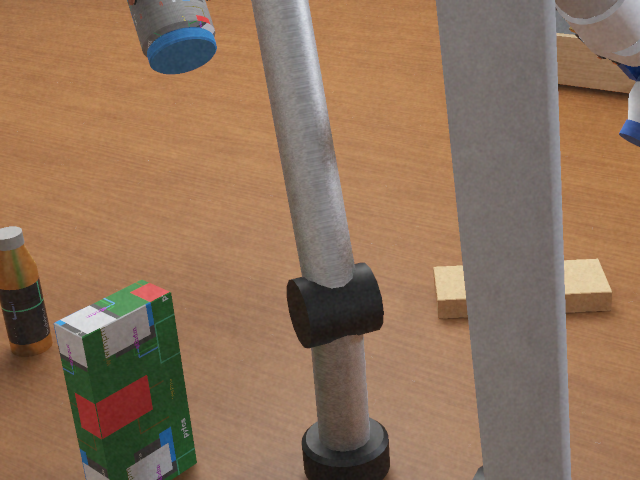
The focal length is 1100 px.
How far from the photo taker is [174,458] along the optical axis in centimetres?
95.6

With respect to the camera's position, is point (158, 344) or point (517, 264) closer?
point (517, 264)

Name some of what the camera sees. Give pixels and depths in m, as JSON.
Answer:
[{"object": "box", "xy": [127, 386], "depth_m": 0.894}, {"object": "bottle", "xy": [22, 297], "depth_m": 1.137}]

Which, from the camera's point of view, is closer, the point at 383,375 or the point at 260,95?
the point at 383,375

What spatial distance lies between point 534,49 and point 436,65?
152.3 centimetres

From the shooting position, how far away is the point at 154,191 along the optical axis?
1.544 m

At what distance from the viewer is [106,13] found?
2.493m

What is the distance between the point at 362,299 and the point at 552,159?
37.5cm

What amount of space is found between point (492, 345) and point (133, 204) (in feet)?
3.310

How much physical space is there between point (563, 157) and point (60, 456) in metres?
0.851

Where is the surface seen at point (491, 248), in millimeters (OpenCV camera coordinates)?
(82, 4, 527)

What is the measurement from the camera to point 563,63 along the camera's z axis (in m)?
1.774

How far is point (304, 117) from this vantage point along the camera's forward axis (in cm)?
83.9

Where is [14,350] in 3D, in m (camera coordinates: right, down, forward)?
(-0.324, 0.117, 1.168)

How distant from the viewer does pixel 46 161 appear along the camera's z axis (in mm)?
1681

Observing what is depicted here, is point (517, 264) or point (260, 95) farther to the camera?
point (260, 95)

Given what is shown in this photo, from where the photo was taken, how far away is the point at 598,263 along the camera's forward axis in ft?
3.967

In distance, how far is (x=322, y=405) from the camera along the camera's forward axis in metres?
0.911
